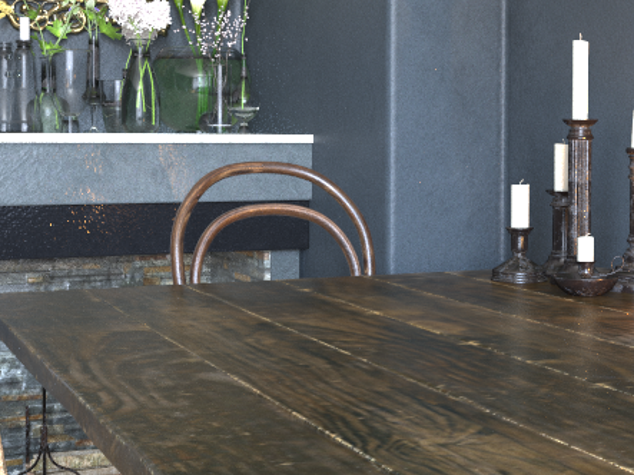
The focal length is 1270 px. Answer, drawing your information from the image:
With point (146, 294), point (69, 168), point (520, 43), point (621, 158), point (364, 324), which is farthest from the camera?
point (69, 168)

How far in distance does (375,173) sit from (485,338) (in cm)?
142

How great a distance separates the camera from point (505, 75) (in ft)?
9.69

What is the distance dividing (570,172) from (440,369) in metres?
0.83

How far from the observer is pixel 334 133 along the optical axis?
3.18m

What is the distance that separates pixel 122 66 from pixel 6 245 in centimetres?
85

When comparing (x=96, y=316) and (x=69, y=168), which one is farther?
(x=69, y=168)

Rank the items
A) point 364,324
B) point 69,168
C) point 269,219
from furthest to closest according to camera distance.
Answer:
1. point 269,219
2. point 69,168
3. point 364,324

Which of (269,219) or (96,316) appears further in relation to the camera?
(269,219)

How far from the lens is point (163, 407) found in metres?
1.18

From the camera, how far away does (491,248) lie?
298 cm

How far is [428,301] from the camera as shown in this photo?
6.21ft

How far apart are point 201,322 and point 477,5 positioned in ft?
4.86

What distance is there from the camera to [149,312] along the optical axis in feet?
5.89

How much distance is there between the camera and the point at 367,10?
2962 mm

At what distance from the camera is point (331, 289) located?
80.4 inches

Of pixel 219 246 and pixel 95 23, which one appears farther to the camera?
pixel 95 23

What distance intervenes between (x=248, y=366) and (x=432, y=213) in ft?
5.22

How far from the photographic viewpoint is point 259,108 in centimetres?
372

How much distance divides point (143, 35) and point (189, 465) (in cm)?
278

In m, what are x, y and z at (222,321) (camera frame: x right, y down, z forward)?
(-0.12, 0.11, 1.71)

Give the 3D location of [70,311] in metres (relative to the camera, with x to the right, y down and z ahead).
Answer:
(-0.34, 0.10, 1.82)

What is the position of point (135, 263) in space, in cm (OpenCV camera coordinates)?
(-52, 8, 376)
